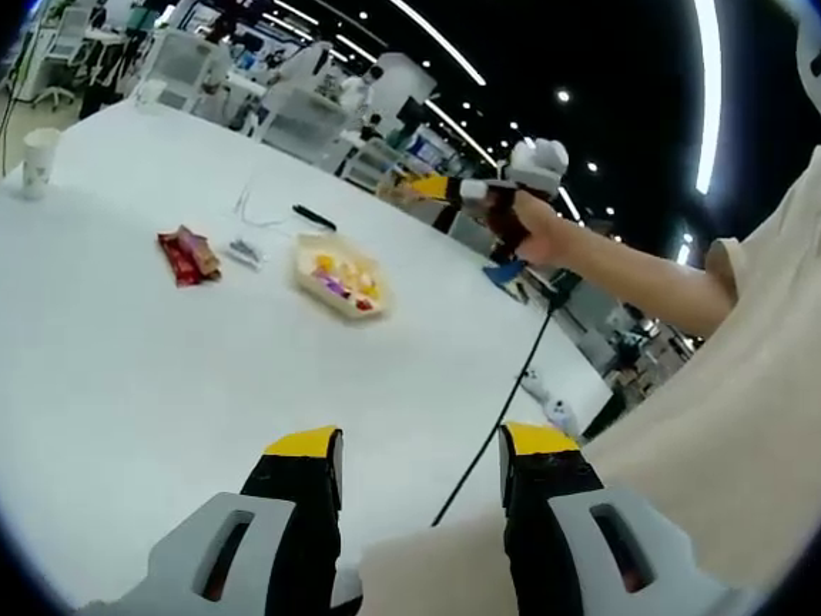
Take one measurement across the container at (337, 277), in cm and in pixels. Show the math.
True span ≈ 20.4 cm
Edges: (296, 244), (387, 308)
Span in the image = √((387 − 296)² + (308 − 244)²) = 111 px
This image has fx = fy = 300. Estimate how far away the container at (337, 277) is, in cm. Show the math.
Depth = focal length × true span ÷ span in the image = 300 × 20.4 ÷ 111 = 55.1 cm
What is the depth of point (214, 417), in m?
0.211
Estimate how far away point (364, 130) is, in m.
3.561
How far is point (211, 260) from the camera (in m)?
0.321
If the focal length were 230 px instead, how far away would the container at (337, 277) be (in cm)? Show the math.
Depth = focal length × true span ÷ span in the image = 230 × 20.4 ÷ 111 = 42.3 cm
